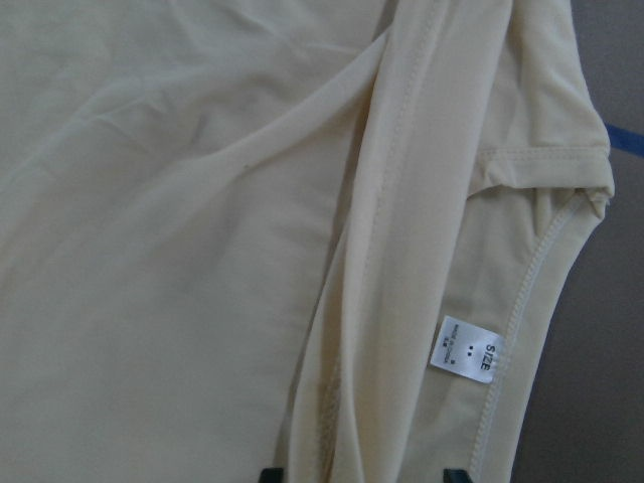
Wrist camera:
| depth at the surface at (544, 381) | 18.8 centimetres. |
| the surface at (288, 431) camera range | 18.0 centimetres. |
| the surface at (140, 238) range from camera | 18.0 centimetres. |
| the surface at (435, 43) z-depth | 19.9 centimetres. |
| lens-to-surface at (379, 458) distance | 17.0 centimetres. |
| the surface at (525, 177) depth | 19.7 centimetres. |
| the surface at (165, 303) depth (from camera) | 18.4 centimetres. |
